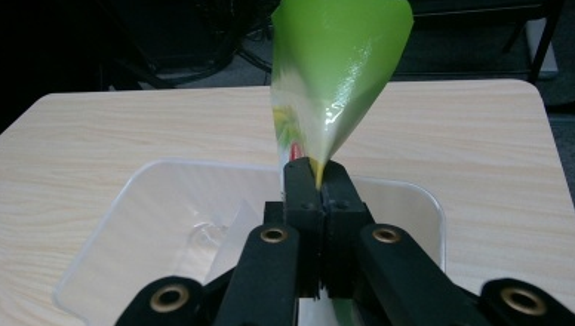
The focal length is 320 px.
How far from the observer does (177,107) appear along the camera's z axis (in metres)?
0.481

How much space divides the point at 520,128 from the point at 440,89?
92 millimetres

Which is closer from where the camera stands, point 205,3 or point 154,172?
point 154,172

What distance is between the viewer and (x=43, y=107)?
1.927 feet

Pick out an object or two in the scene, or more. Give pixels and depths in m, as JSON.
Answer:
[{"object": "tray", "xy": [140, 231], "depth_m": 0.273}, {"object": "bag", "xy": [335, 76], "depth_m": 0.099}]

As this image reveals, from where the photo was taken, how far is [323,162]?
0.321 ft

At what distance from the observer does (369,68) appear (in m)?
0.096

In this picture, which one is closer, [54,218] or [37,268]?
[37,268]

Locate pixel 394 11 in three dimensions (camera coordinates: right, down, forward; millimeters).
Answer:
(32, -46, 97)

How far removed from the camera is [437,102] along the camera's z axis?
1.187 feet

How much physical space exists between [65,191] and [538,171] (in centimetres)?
53.2

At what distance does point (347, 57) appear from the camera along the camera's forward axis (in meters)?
0.099

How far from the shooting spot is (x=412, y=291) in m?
0.055

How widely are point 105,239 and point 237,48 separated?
1682 mm

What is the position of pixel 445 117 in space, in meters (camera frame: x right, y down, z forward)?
(0.169, -0.048, 0.346)

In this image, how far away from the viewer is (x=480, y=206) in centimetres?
27.5

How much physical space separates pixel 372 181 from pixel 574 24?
163.5cm

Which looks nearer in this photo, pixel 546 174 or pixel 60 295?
pixel 60 295
